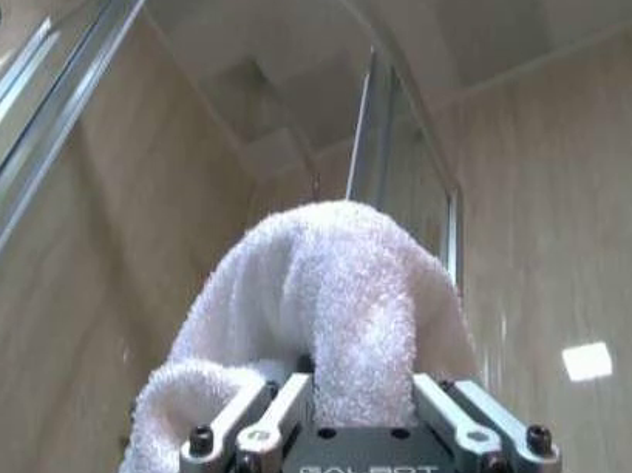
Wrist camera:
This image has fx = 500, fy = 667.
[request] Estimate the camera's range to the towel at 322,275.
1) 0.05 metres
2) 0.19 metres
3) 0.12 metres
4) 0.08 metres
[reply] 2)
[request] Need depth of the spot at pixel 187,141 from the camera.
1) 2.74 metres
2) 1.74 metres
3) 4.33 metres
4) 6.82 metres
[reply] 2)
[request] For my depth test, please say which of the spot at pixel 444,81 and the spot at pixel 269,201 is the farther object.
1) the spot at pixel 444,81
2) the spot at pixel 269,201
[reply] 2)
